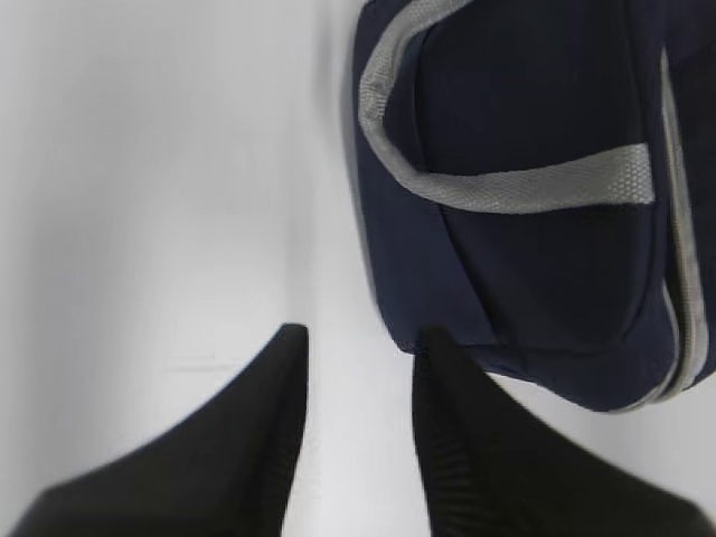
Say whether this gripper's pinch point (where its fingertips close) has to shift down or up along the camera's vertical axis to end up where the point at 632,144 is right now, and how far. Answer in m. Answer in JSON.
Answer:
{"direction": "up", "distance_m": 0.072}

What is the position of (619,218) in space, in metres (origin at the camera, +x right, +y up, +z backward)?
(0.092, 0.011, -0.196)

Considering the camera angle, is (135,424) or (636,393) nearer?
(636,393)

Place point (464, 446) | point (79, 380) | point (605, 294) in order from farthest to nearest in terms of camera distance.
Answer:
point (79, 380)
point (605, 294)
point (464, 446)

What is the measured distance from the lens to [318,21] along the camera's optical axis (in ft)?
1.270

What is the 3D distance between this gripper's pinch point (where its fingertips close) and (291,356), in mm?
31

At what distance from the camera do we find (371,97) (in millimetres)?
285

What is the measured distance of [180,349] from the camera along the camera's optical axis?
0.344 metres

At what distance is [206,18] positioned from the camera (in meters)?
0.372

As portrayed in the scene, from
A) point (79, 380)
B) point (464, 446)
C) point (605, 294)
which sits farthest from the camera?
point (79, 380)

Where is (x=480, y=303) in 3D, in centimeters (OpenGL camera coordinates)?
(5.9, -2.6, -26.6)

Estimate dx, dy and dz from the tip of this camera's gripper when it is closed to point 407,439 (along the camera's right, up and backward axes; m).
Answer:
(0.030, -0.090, -0.245)

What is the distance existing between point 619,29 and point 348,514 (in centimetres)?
30.8

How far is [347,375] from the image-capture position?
0.362 metres

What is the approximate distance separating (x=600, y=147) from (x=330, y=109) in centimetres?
21.8

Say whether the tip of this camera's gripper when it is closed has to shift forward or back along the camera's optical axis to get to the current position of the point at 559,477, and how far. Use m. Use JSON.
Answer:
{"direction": "back", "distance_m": 0.055}

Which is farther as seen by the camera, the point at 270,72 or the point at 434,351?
the point at 270,72

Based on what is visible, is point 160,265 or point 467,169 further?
point 160,265

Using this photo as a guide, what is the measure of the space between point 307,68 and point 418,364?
311mm

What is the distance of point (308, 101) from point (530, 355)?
23.0 centimetres

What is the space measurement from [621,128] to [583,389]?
10.3 cm

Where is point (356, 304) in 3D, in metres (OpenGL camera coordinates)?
(-0.001, -0.037, -0.368)

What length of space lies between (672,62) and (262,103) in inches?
9.48

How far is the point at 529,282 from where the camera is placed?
229 mm

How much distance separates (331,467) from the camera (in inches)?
13.94

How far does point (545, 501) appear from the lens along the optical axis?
0.058 m

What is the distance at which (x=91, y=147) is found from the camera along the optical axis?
13.72 inches
